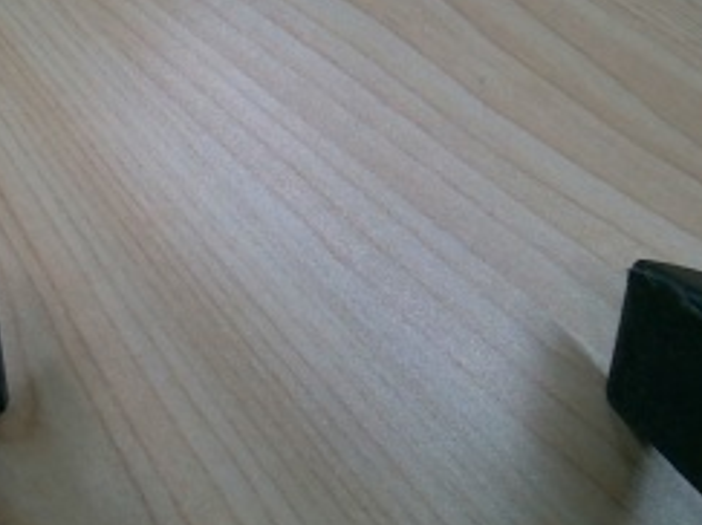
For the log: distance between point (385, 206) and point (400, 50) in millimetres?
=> Roughly 37 mm
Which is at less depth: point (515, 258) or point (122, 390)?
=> Point (122, 390)
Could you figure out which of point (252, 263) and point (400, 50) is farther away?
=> Point (400, 50)
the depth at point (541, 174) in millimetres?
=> Roughly 120 mm
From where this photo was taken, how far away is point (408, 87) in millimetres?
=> Roughly 125 mm
